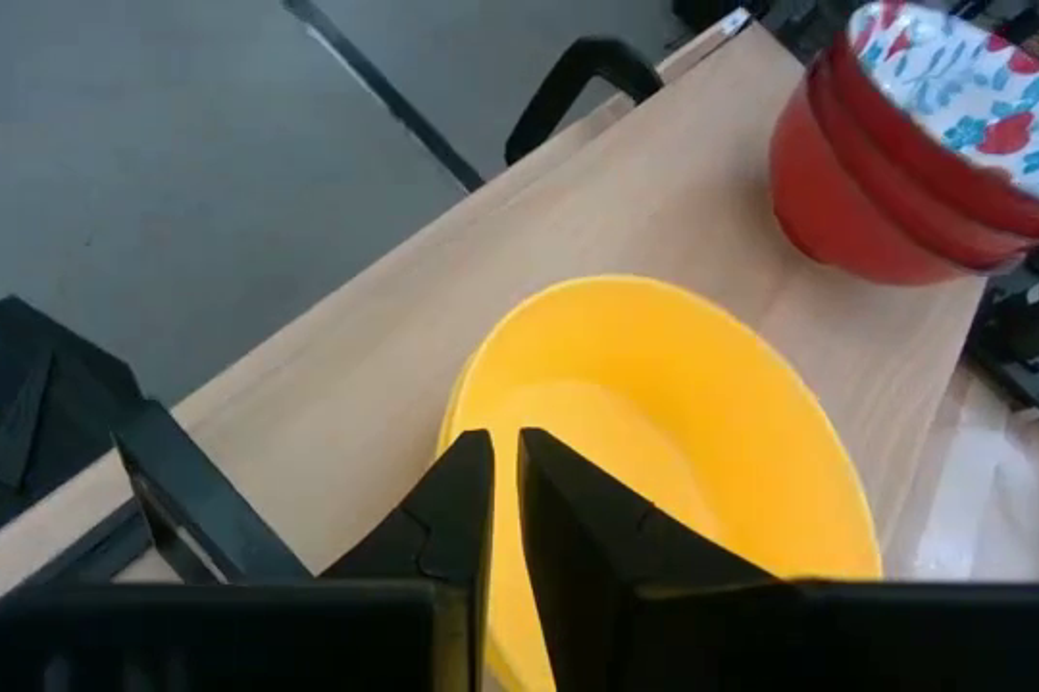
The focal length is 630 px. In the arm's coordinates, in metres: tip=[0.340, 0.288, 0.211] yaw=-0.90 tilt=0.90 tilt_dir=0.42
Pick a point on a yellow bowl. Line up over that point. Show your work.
Yellow bowl: pixel (616, 364)
Where the gripper would land: (414, 545)
Gap right in the picture: about 0.060 m
Gap up in the picture: about 0.056 m
Picture right, in the arm's axes = (cos(yaw), sin(yaw)) = (cos(-0.90), sin(-0.90)) = (0.622, -0.783)
Picture up, in the arm's axes = (-sin(yaw), cos(yaw)) = (0.783, 0.622)
Move = gap right * picture right + gap up * picture up = 0.060 * (0.622, -0.783) + 0.056 * (0.783, 0.622) = (0.081, -0.012) m
Target = tip + move = (0.340, 0.288) + (0.081, -0.012) = (0.421, 0.276) m
Distance to move = sqrt(0.081^2 + (-0.012)^2) = 0.082 m
Already lined up (within 0.02 m)? 0.082 >= 0.02, so no
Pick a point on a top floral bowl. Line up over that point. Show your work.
Top floral bowl: pixel (976, 93)
Where the gripper would land: (414, 545)
Gap right in the picture: about 0.234 m
Gap up in the picture: about 0.197 m
Picture right, in the arm's axes = (cos(yaw), sin(yaw)) = (cos(-0.90), sin(-0.90)) = (0.622, -0.783)
Picture up, in the arm's axes = (-sin(yaw), cos(yaw)) = (0.783, 0.622)
Move = gap right * picture right + gap up * picture up = 0.234 * (0.622, -0.783) + 0.197 * (0.783, 0.622) = (0.300, -0.061) m
Target = tip + move = (0.340, 0.288) + (0.300, -0.061) = (0.640, 0.227) m
Distance to move = sqrt(0.300^2 + (-0.061)^2) = 0.306 m
Already lined up (within 0.02 m)? 0.306 >= 0.02, so no
